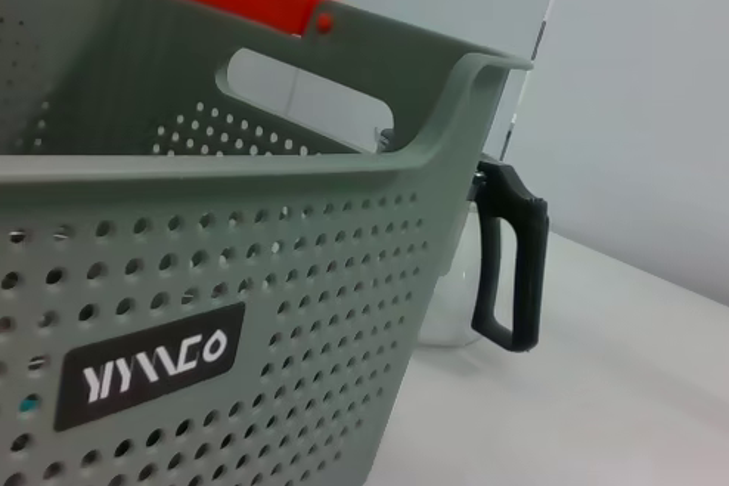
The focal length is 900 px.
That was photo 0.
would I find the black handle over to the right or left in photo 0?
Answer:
right
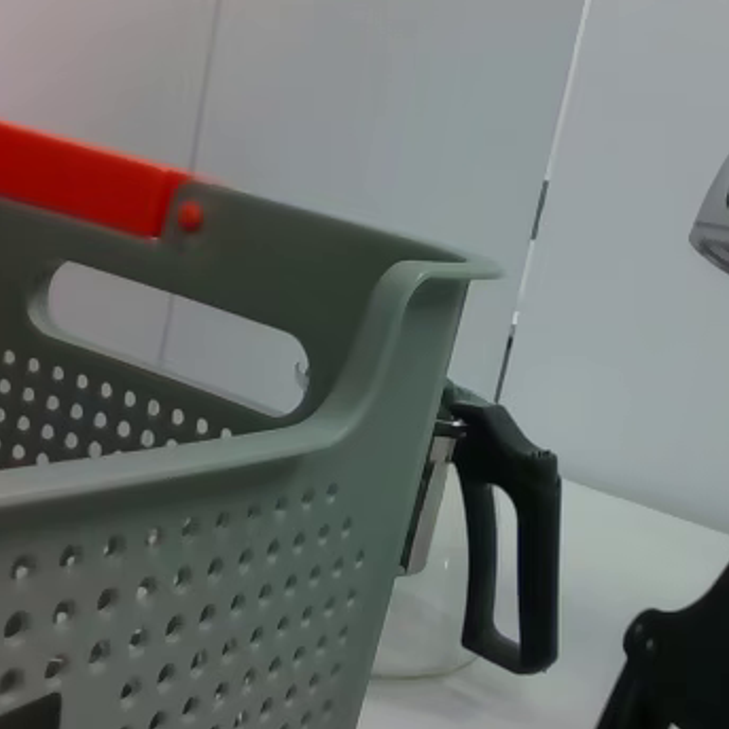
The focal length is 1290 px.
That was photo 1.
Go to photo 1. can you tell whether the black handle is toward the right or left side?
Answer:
right
